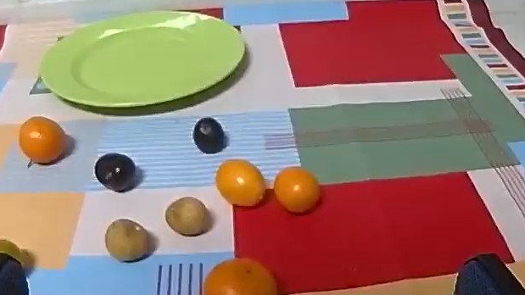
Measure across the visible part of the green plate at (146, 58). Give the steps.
True span ≈ 21.6 cm
Edges: (40, 77), (243, 41)
Apparent span = √((243 - 40)² + (77 - 41)²) = 206 px
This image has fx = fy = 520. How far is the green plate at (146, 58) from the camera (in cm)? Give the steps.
Depth = focal length · true span / apparent span = 520 · 21.6 / 206 = 54.5 cm
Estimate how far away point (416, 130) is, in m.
0.44
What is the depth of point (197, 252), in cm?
33.0
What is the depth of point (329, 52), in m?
0.57
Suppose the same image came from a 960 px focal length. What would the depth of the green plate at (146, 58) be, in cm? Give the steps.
Depth = focal length · true span / apparent span = 960 · 21.6 / 206 = 100.7 cm
